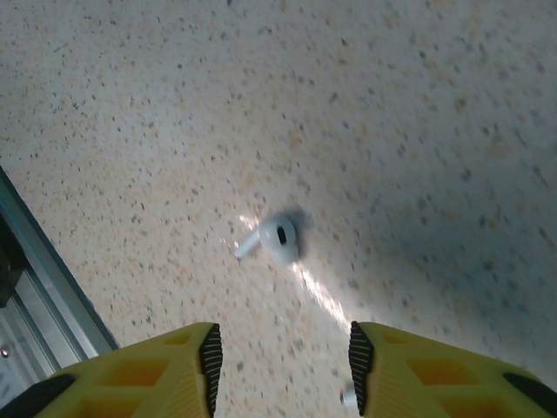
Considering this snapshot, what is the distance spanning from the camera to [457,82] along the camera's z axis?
0.12 meters

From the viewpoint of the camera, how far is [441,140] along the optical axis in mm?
122

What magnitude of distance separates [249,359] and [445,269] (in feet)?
0.32

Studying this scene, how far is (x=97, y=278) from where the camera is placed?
0.21 metres

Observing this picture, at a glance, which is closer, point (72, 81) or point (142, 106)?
point (142, 106)

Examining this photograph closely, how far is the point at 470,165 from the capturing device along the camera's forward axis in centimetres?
11.8

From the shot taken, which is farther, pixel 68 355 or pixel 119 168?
pixel 68 355

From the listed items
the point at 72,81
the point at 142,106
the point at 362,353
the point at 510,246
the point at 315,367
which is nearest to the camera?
the point at 362,353

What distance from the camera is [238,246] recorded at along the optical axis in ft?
0.53

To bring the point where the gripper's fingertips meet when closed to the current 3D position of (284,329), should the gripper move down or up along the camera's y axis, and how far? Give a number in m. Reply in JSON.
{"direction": "down", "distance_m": 0.018}

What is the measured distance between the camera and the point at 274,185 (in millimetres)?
153

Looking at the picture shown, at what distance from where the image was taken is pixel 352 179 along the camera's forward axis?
137 millimetres

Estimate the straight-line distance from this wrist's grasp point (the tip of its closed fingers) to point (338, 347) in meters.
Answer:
0.06

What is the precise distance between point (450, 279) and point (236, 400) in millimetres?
117

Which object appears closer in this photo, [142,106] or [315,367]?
[315,367]

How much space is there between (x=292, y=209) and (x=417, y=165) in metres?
0.05

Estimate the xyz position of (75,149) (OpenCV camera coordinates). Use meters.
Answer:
(-0.130, -0.040, 0.216)

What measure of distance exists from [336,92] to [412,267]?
0.248 feet

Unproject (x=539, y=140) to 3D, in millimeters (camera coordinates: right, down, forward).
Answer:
(84, -23, 109)

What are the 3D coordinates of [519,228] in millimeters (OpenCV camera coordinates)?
(80, 5, 113)

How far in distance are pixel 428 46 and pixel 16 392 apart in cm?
34.9

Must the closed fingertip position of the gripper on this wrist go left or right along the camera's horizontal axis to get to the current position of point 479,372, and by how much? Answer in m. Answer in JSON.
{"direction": "right", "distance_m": 0.036}

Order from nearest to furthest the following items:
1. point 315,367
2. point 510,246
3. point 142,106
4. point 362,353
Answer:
point 362,353, point 510,246, point 315,367, point 142,106

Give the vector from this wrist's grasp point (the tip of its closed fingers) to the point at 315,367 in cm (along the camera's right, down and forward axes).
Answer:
(1.4, 3.3, 5.5)

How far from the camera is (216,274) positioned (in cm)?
16.9

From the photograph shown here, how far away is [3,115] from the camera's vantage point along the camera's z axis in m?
0.25
